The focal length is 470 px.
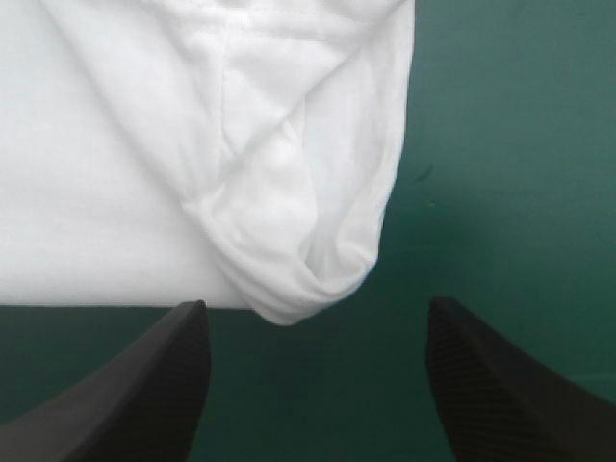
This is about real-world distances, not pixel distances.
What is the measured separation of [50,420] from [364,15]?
130 mm

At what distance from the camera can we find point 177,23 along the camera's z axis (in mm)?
157

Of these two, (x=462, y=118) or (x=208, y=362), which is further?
(x=462, y=118)

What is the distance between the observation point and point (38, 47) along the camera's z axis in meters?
0.168

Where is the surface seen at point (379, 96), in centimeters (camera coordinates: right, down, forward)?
(2.3, -3.6, 15.2)

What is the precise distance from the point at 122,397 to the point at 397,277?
0.381ft

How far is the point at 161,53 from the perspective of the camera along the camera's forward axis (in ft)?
0.523

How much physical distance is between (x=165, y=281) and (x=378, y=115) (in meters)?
0.098

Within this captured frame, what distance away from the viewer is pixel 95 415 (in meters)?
0.072

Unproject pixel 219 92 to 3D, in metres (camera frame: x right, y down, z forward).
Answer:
(-0.029, -0.039, 0.160)

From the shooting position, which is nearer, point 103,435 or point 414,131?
point 103,435

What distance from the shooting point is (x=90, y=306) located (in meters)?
0.187

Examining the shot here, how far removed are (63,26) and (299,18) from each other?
0.081 meters

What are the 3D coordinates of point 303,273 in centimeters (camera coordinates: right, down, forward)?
(-0.1, 2.2, 15.8)

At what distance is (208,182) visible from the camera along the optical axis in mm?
167

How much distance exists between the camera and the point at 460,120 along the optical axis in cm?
16.3

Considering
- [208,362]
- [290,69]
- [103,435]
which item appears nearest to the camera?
[103,435]

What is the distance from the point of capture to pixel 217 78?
159mm

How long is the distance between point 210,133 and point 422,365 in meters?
0.115

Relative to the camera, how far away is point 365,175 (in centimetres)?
15.7

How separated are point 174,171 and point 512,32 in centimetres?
12.2

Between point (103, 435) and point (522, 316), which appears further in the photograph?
point (522, 316)

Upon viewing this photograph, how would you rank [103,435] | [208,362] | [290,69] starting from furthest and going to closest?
[290,69], [208,362], [103,435]
